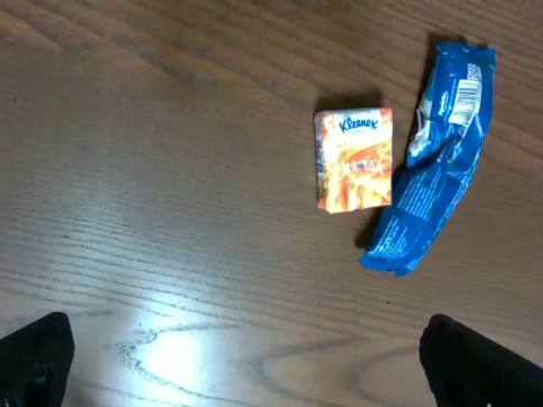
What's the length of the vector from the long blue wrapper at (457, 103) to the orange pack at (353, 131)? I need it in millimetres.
83

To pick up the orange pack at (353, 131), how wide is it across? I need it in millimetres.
55

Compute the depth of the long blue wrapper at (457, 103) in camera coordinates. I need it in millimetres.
267

